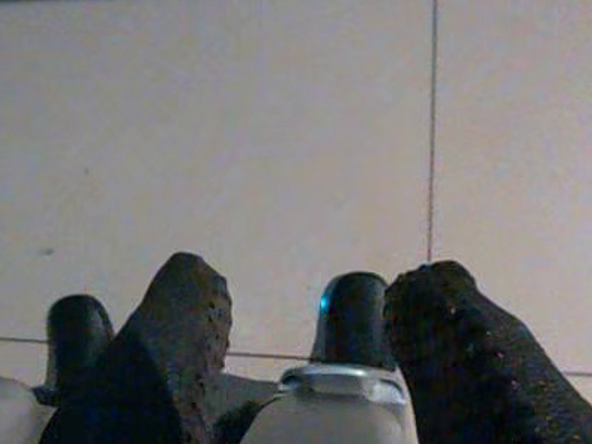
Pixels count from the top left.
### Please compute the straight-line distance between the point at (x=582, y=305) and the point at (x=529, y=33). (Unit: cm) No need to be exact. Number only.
27

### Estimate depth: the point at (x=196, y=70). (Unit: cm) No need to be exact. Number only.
63

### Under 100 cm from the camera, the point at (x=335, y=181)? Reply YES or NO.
YES

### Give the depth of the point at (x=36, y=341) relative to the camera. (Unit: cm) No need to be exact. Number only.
64

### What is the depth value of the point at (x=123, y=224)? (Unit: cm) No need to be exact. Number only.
63

